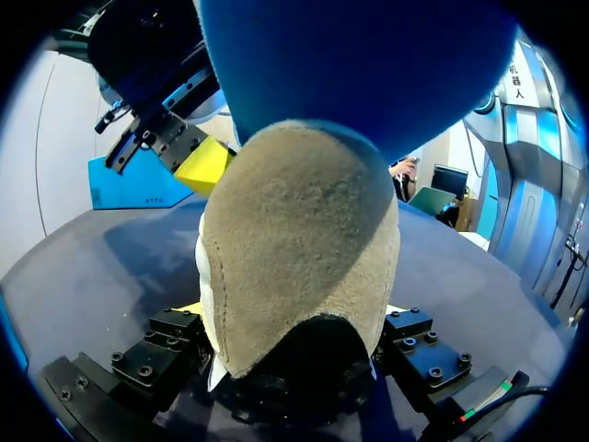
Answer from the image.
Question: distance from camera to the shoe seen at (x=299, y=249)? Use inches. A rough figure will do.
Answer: The depth is 2 inches.

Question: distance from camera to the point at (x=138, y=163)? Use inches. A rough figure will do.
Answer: Around 12 inches.

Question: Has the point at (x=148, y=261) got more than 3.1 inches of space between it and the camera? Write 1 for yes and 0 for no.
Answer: 1

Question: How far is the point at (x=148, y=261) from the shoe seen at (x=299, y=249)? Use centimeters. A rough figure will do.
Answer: My estimate is 21 centimeters.

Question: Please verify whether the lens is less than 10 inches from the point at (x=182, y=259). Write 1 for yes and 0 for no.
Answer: 1

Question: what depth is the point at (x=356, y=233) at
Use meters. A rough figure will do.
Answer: It's about 0.06 meters away.

